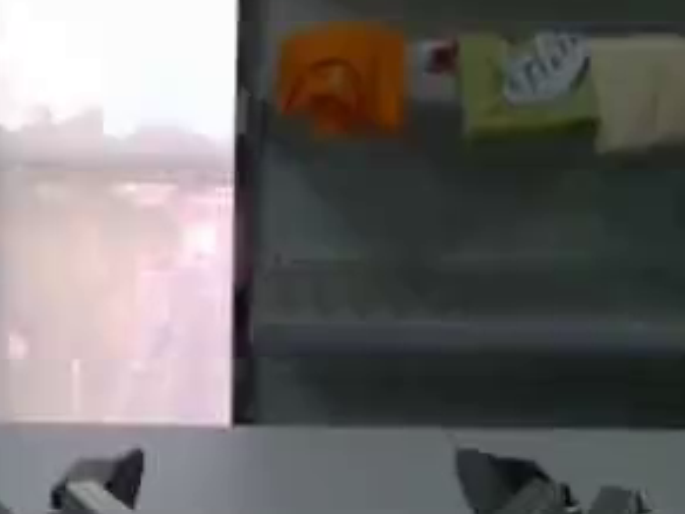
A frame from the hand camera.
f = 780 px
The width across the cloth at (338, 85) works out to 178 mm.
